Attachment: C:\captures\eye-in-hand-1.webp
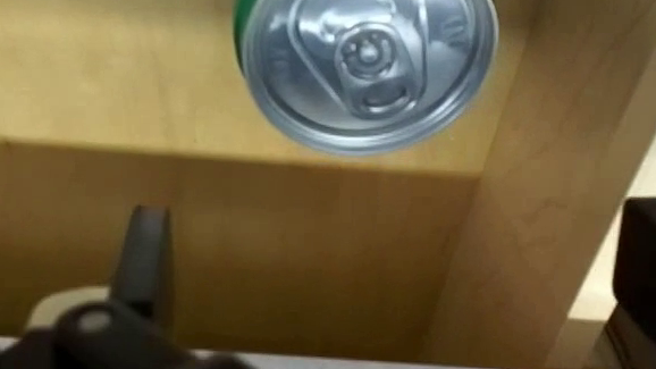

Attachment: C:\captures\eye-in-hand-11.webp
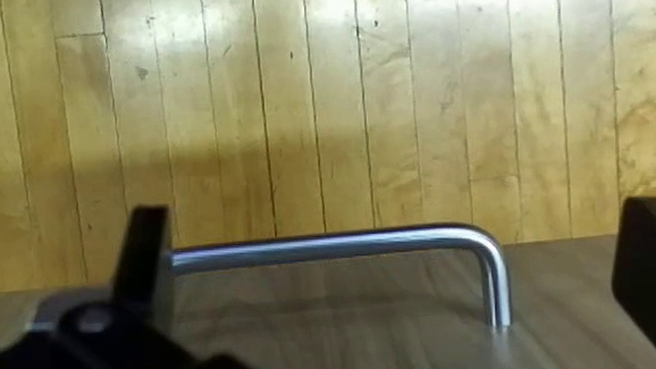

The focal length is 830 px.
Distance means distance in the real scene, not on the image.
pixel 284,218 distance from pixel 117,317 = 87.6cm
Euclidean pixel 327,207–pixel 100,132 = 28.2cm
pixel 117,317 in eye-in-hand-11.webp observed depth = 11.2cm
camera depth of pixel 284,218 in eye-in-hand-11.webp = 98.7cm
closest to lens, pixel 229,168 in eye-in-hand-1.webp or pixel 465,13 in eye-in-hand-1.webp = Pixel 465,13 in eye-in-hand-1.webp
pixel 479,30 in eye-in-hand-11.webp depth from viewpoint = 96.9cm
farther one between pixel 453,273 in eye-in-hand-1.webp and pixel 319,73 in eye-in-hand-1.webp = Pixel 453,273 in eye-in-hand-1.webp
